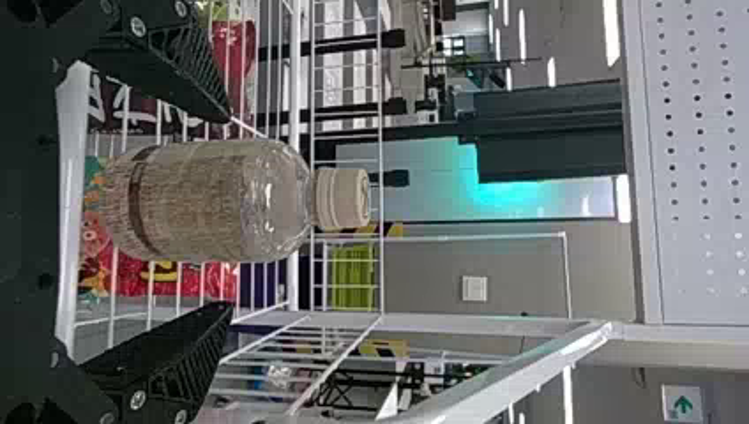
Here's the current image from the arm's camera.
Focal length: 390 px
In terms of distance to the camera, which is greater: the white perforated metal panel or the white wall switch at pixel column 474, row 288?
the white wall switch

